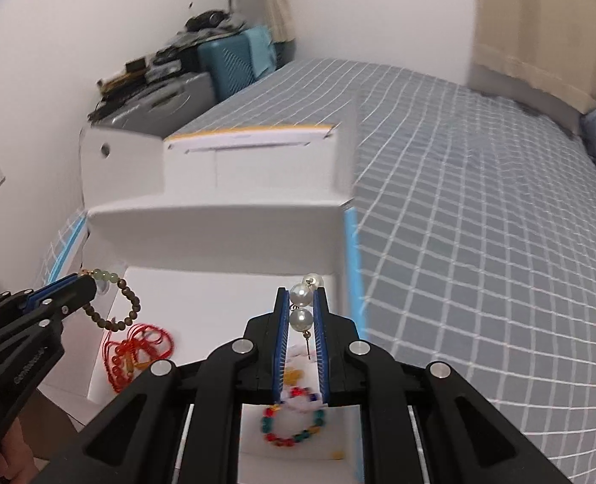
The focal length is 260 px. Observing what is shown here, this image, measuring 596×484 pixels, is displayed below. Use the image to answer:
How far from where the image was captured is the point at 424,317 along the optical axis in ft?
0.916

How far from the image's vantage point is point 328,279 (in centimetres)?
32.5

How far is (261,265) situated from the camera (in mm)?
320

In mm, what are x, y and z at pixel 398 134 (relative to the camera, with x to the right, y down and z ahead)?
(264, -284, 615)

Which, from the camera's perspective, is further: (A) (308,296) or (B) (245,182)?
(B) (245,182)

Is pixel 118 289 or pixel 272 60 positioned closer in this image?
pixel 118 289

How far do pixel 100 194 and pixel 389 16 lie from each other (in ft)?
3.893

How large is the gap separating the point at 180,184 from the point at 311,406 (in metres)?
0.448

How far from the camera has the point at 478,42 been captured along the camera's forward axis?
22.36 inches

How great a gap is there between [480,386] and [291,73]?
3.849 ft

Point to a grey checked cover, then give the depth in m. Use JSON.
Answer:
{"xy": [487, 210], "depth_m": 0.405}

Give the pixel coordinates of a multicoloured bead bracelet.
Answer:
[292,425]

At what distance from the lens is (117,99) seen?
62.8 centimetres

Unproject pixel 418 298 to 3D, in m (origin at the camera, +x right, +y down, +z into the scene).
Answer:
(0.150, 0.072, 0.298)

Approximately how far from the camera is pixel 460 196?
43.6 centimetres

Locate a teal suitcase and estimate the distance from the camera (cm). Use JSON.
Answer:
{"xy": [233, 61], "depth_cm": 84.3}

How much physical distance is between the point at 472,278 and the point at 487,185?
0.956 feet

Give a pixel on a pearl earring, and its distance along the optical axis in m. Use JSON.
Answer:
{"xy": [301, 305], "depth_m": 0.122}

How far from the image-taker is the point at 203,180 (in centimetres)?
47.1

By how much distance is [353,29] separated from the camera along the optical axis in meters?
0.859

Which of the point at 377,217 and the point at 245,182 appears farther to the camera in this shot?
the point at 245,182
